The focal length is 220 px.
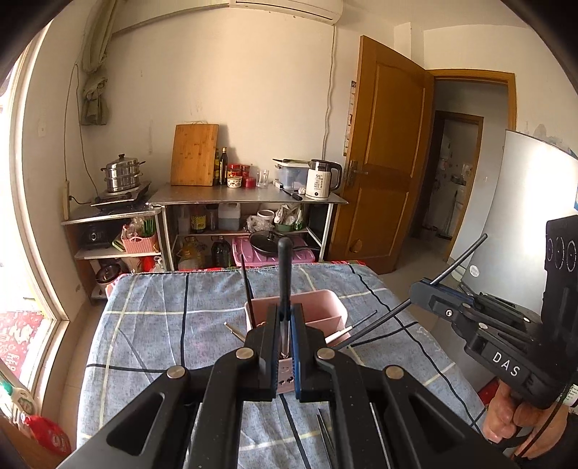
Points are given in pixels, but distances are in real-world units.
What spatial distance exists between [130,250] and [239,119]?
1.143 m

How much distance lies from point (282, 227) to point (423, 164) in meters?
1.338

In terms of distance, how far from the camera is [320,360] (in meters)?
0.077

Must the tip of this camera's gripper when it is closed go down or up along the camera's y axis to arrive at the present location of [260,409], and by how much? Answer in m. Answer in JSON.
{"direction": "down", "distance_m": 0.218}

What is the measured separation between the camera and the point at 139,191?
1.064 meters

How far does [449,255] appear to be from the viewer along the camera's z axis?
2428 millimetres

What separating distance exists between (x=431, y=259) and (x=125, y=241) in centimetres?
317.7

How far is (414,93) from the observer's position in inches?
46.18

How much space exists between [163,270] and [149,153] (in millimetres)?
858

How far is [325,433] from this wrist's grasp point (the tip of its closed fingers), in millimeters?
290

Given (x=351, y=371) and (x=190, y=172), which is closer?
(x=351, y=371)

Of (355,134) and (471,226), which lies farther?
(471,226)

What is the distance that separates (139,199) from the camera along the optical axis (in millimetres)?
1083

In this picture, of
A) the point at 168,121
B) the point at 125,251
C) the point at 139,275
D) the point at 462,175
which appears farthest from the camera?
the point at 462,175

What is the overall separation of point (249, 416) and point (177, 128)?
64.22 inches

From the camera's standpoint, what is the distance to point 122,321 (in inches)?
15.26

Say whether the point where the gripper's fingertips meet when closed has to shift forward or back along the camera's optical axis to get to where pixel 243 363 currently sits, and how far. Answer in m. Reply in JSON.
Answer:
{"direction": "back", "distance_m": 0.056}

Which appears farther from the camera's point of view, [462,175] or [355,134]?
[462,175]

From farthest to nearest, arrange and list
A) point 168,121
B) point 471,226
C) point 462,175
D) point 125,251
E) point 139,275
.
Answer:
point 462,175
point 471,226
point 168,121
point 125,251
point 139,275

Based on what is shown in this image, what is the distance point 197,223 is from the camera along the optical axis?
1494mm

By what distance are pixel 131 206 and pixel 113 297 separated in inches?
31.87

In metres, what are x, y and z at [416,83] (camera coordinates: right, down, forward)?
(1.021, -1.329, 1.129)

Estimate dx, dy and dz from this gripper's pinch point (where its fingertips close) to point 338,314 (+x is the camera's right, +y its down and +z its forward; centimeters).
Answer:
(8.6, 6.8, 22.0)

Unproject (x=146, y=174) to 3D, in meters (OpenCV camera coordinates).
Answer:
(-1.030, -0.573, 1.325)

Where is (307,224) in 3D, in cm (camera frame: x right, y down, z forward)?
(17.1, -22.5, 177.1)

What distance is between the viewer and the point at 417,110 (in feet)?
4.121

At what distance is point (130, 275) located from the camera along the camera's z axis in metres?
0.522
